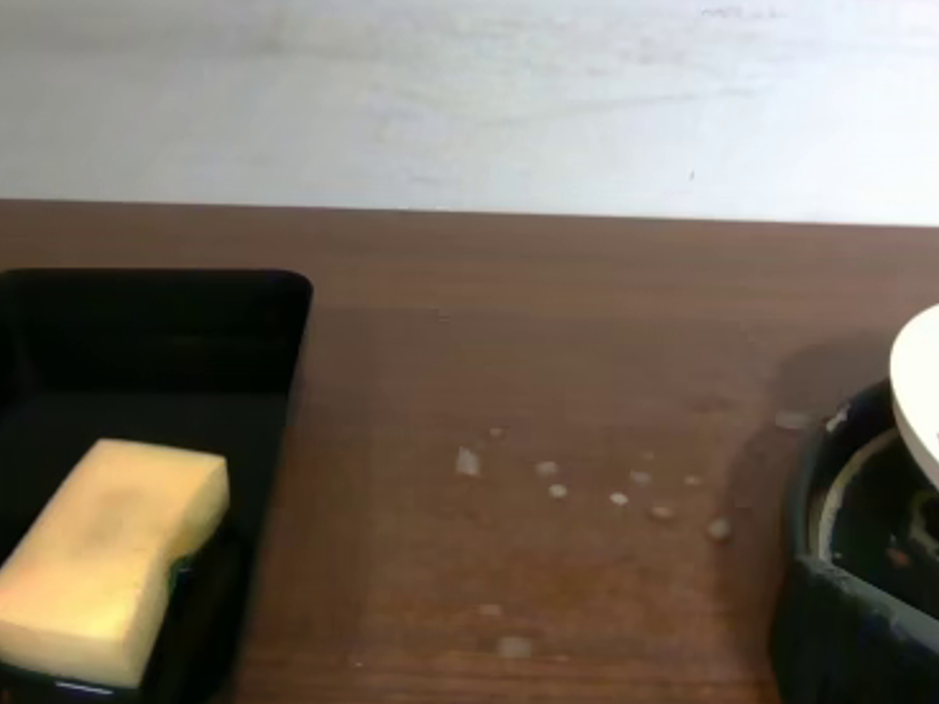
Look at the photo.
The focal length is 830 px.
Robot, how far are your fingertips from the tray at [70, 355] in cm? Reply in plain English.
=> The tray at [70, 355] lies roughly 38.7 cm from the fingertips.
